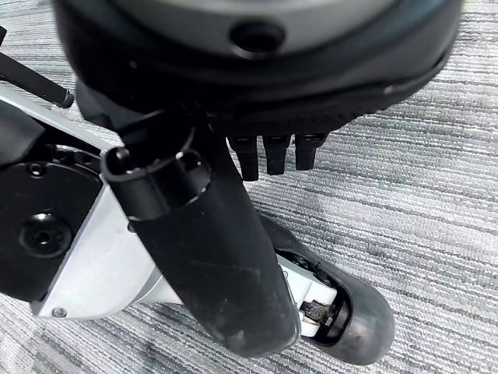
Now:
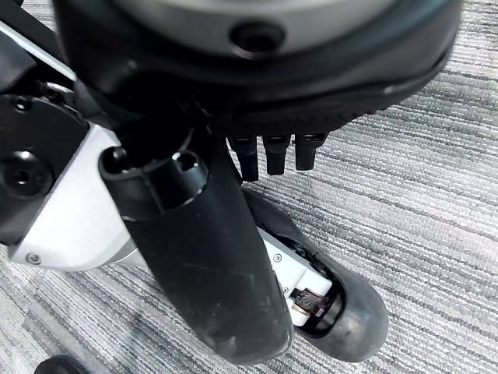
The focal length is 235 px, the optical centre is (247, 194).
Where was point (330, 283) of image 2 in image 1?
[335, 291]
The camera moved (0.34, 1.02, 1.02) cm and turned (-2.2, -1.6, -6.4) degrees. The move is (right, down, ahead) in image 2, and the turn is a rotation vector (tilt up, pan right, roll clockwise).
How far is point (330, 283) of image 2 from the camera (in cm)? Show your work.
In image 1: (335, 291)
Lens distortion: small
Without the rotation = (335, 291) rotated by (2.2, 1.6, 6.4) degrees = (330, 291)
Disparity in y = 291 - 283 = 8 px, too small to triangulate
Depth by eye: about 16.4 cm
